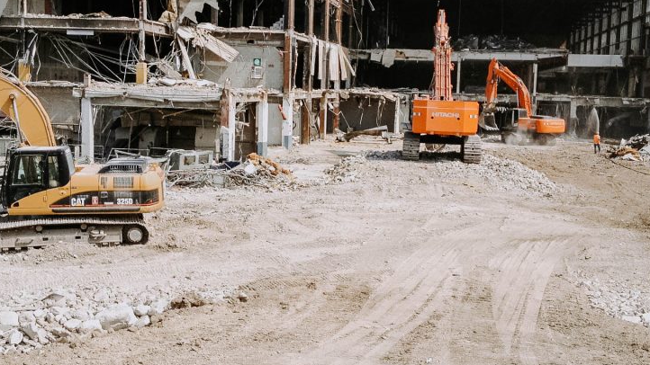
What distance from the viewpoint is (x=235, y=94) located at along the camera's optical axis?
2332 cm

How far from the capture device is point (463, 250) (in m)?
13.4

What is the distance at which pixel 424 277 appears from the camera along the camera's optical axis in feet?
37.8

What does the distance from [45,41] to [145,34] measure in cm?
438

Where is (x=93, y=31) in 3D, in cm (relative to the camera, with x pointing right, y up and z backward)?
(-894, 585, -2759)

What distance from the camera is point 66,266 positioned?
459 inches

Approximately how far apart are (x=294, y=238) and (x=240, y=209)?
3097 millimetres

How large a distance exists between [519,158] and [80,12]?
20.1 m

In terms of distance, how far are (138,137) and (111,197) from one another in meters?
14.1

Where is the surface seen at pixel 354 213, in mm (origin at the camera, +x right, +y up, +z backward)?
(682, -719, -16653)

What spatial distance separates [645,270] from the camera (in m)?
11.9

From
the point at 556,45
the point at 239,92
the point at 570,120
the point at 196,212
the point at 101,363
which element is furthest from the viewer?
the point at 556,45

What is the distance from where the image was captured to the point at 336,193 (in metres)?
19.2

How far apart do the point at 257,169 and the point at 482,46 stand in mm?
28024

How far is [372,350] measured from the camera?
837cm

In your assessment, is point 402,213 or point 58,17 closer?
point 402,213

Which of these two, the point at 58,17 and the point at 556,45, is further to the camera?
the point at 556,45

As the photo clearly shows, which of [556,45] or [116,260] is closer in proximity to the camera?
[116,260]

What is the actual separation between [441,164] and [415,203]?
529 cm

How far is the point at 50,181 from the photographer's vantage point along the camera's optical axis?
41.1ft

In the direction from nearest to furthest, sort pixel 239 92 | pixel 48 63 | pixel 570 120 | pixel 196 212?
pixel 196 212
pixel 239 92
pixel 48 63
pixel 570 120

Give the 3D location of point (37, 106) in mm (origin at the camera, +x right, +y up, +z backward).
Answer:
(-5914, 1568, -14800)

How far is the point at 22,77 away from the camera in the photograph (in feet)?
90.7
